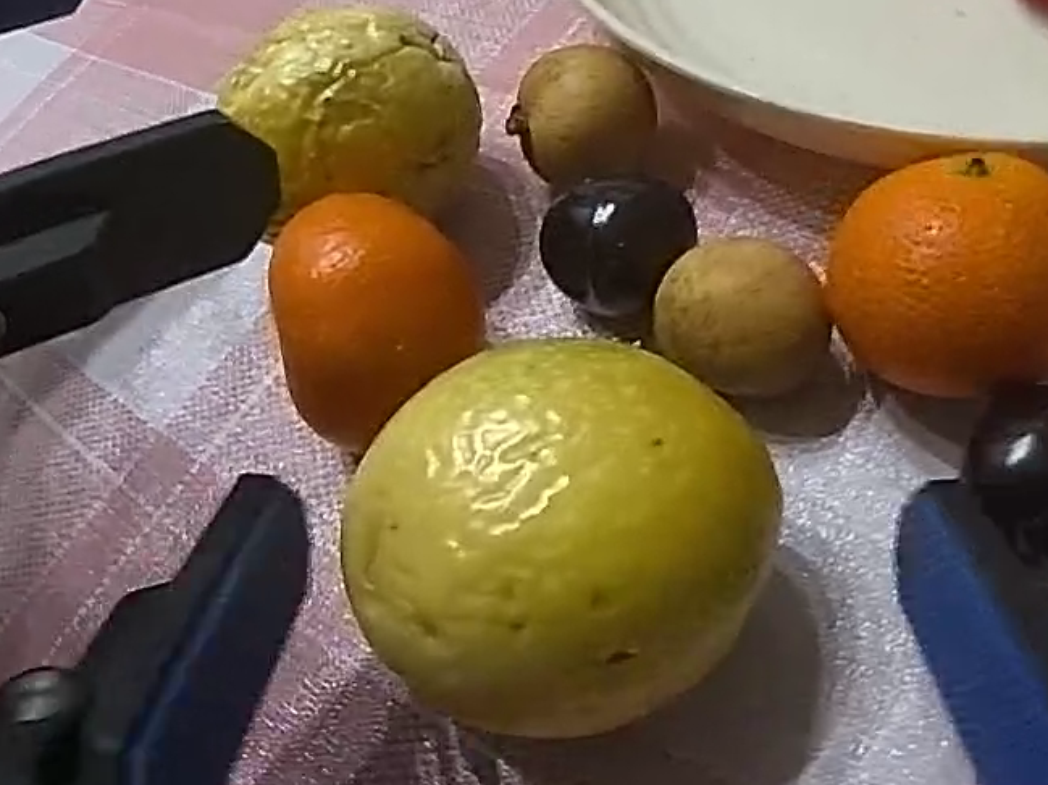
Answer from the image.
Q1. An arrow in the image starts at the orange at (959, 278) and ends at the yellow fruit at (556, 533). Ignoring vertical movement, which way does it point, left or right?
1) right 2) left
A1. 2) left

Q2. If the items were listed from top to bottom as they appear in the image, would the yellow fruit at (556, 533) come before the orange at (959, 278)?
1) yes 2) no
A2. 2) no

Q3. Working left-to-right across the frame, which of the orange at (959, 278) and the yellow fruit at (556, 533) gets handled last, the yellow fruit at (556, 533) or the orange at (959, 278)?
1) the orange 2) the yellow fruit
A3. 1) the orange

Q4. Ranking the objects by how close they appear to the image's bottom edge, closest first, does the orange at (959, 278) rank above the yellow fruit at (556, 533)?
1) no 2) yes
A4. 1) no

